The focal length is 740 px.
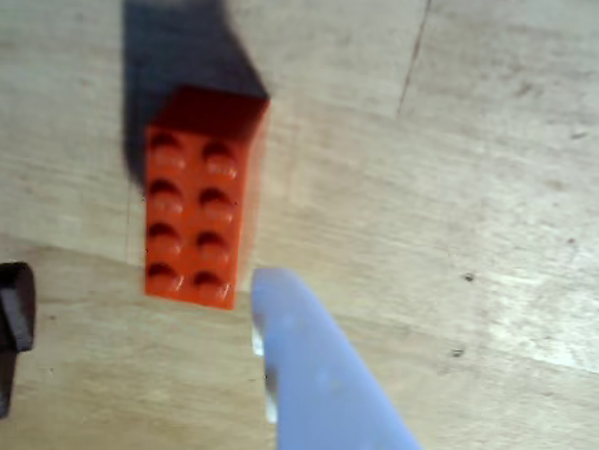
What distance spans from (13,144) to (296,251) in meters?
0.03

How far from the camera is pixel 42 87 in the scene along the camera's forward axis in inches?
3.04

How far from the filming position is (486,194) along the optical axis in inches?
2.90

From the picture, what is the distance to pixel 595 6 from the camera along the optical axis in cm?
6.5

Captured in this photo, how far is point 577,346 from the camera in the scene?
3.10 inches

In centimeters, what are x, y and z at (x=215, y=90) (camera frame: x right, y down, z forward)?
(-0.9, -1.4, 7.4)

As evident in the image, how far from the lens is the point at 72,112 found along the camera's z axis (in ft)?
0.26

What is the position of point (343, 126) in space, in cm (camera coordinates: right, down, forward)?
(0.4, -1.0, 7.3)

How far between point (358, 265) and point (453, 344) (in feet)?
0.04

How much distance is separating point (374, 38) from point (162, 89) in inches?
0.88

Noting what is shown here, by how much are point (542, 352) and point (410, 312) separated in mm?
15

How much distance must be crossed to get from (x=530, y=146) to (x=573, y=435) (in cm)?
3.4

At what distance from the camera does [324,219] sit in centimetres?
7.8

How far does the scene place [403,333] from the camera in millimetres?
82

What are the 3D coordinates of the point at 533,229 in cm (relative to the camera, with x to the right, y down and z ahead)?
(2.3, 0.0, 7.4)

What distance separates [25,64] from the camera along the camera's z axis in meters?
0.08

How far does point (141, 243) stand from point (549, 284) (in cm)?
4.4

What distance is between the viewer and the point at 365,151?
7.4cm
